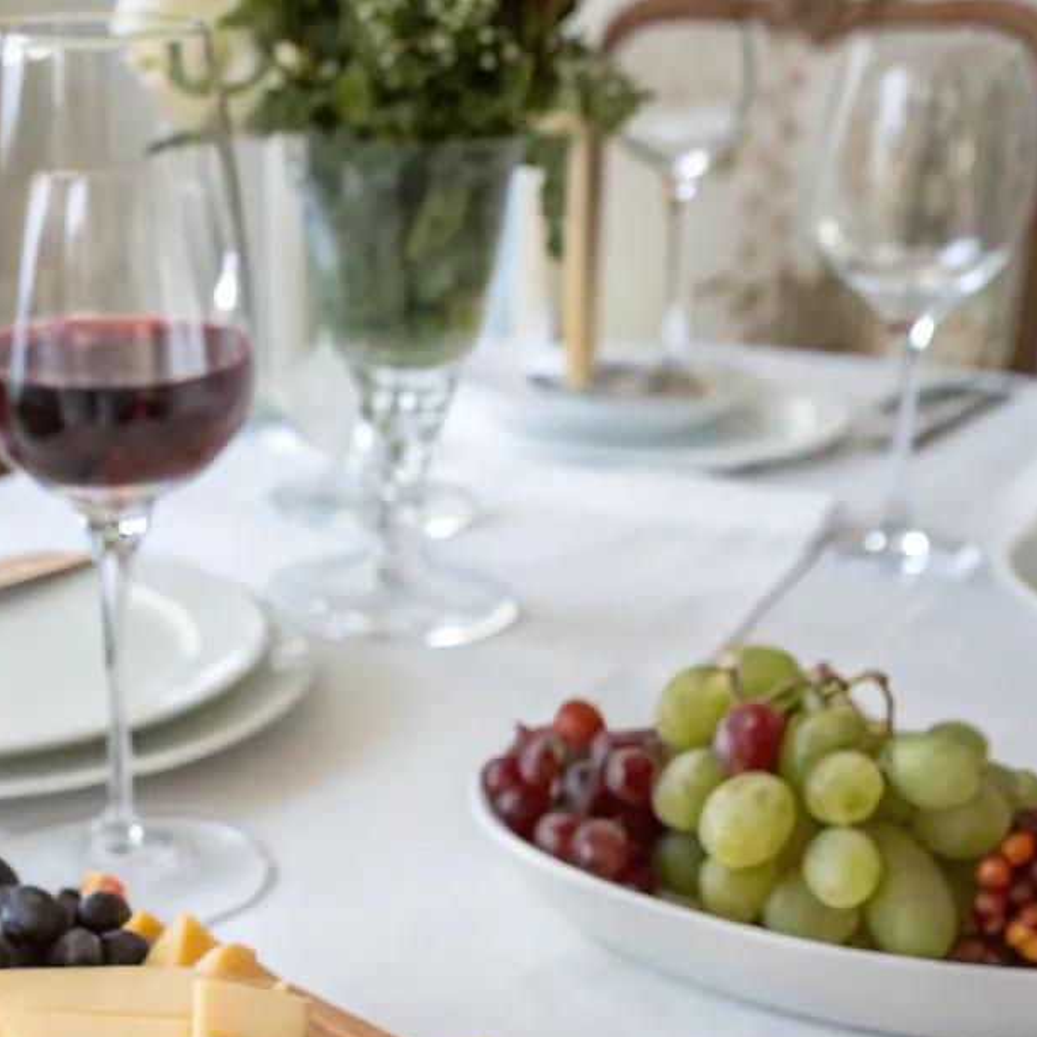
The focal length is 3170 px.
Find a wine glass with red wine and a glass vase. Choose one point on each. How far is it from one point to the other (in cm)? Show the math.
Wine glass with red wine: pixel (112, 345), depth: about 84.6 cm
Glass vase: pixel (401, 369), depth: about 105.4 cm
Difference across the image: about 9.2 cm
Depth difference = 105.4 - 84.6 = 20.8 cm
Total distance = sqrt(difference across the image^2 + depth difference^2) = sqrt(9.2^2 + 20.8^2) = 22.7 cm
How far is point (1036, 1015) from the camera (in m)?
0.782
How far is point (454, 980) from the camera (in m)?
0.847
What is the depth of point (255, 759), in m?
0.967
